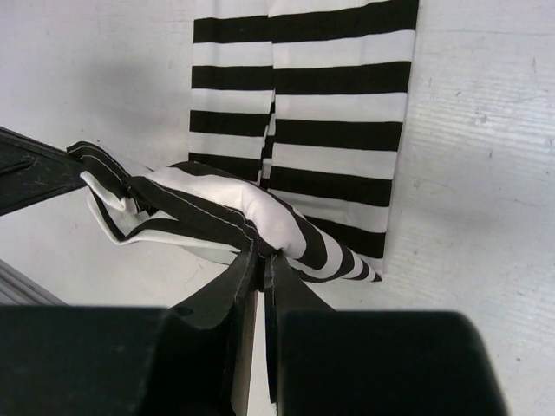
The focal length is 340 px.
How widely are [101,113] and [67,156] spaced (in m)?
0.21

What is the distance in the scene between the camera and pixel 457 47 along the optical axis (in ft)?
0.69

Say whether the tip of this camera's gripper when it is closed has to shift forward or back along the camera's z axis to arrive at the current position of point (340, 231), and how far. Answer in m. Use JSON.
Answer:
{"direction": "forward", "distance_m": 0.119}

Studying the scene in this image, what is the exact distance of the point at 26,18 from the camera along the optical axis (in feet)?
1.47

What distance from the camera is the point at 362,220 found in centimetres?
26.0

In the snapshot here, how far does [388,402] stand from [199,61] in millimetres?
331

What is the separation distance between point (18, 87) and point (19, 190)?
0.39 meters

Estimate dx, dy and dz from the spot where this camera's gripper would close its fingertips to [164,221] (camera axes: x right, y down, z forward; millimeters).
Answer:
(-51, -12, 21)

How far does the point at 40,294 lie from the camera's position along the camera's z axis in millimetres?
553

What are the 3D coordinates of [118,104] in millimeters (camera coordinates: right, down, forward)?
(-181, -124, 382)

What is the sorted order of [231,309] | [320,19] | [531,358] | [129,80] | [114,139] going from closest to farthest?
[231,309] → [531,358] → [320,19] → [129,80] → [114,139]

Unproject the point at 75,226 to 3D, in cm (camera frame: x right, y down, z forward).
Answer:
(-28.1, 1.9, 46.7)

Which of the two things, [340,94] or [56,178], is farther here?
[340,94]

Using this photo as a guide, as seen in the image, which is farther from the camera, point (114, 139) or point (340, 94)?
point (114, 139)

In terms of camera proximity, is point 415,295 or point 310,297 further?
point 415,295

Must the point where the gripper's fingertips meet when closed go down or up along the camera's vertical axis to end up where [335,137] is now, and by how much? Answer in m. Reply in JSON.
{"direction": "up", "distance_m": 0.074}

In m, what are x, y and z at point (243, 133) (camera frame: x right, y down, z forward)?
(-0.031, -0.070, 0.301)

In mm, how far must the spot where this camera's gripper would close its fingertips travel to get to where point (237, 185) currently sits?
32

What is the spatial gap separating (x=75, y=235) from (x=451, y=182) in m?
0.47

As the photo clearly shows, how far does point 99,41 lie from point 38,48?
132 millimetres

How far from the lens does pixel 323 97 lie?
0.26 metres

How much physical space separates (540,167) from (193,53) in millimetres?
287

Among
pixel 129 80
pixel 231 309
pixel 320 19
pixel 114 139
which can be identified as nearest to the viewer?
pixel 231 309

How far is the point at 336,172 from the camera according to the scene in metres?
0.26

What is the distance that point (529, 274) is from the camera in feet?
0.69

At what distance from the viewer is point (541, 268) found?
0.21m

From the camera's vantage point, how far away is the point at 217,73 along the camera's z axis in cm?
30.3
